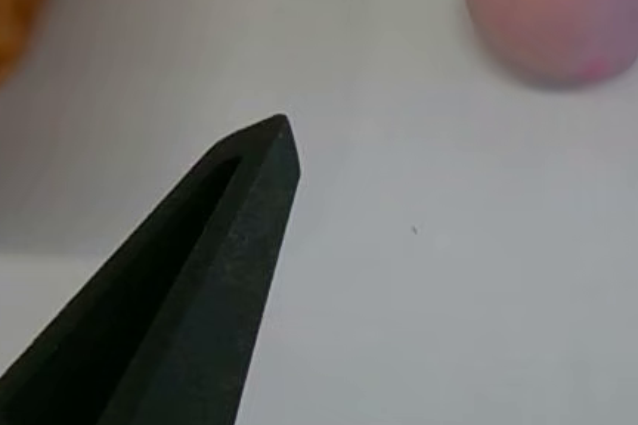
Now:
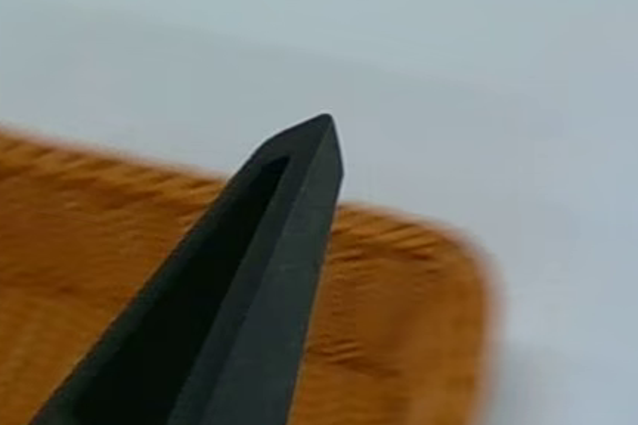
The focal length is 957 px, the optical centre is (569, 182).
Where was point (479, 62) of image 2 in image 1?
out of view
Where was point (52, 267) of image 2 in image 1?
out of view
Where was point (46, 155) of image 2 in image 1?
out of view
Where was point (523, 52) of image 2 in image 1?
out of view
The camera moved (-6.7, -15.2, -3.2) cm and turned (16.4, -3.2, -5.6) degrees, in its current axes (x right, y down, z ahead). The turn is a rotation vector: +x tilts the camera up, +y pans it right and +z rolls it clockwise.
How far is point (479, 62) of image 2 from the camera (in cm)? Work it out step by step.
Same point in image 1: out of view, so can't triangulate
Depth by eye ≈ 49.7 cm
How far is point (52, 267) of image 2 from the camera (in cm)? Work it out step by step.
Same point in image 1: out of view, so can't triangulate
Depth by eye ≈ 40.1 cm
